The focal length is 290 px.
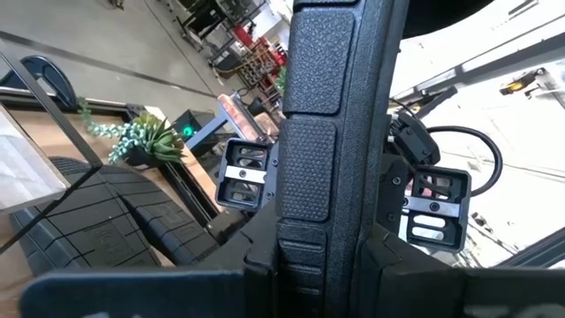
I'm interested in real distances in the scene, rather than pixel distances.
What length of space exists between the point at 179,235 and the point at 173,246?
0.065 feet

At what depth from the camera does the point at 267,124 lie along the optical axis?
2047mm

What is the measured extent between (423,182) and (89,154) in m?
0.276

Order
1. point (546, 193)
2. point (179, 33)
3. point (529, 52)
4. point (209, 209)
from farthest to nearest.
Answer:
1. point (179, 33)
2. point (546, 193)
3. point (529, 52)
4. point (209, 209)

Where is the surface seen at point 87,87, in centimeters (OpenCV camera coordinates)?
(-146.8, -55.5, 211.4)

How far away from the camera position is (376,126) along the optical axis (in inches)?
2.85

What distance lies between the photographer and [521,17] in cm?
190.0

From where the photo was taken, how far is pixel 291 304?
7.8 cm

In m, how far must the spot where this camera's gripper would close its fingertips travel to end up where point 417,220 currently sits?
0.153

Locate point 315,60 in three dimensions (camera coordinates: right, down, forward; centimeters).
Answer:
(0.8, -2.5, 7.2)

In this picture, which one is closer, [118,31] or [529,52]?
[529,52]

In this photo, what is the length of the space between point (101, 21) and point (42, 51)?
122.7 centimetres

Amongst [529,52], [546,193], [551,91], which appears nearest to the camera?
[529,52]

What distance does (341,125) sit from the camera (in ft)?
0.238

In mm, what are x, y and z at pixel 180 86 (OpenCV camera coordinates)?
(-1340, -970, 3677)

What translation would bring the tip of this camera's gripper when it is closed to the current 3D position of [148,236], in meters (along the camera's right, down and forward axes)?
(-0.190, 0.080, 0.268)

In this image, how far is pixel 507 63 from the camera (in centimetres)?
186.7

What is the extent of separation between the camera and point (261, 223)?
3.16 inches

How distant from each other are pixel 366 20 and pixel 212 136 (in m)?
1.929

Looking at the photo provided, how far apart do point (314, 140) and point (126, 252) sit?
335mm

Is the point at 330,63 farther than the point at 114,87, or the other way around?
the point at 114,87

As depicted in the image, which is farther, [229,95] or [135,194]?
[229,95]

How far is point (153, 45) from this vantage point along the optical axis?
12.304 feet

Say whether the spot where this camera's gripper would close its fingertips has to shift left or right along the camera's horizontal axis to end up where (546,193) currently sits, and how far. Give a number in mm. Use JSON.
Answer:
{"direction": "right", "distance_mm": 2628}

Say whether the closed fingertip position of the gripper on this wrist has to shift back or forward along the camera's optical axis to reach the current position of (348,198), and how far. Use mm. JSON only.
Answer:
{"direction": "back", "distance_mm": 36}

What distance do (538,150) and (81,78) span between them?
406.4 cm

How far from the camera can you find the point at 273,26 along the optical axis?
508.6 cm
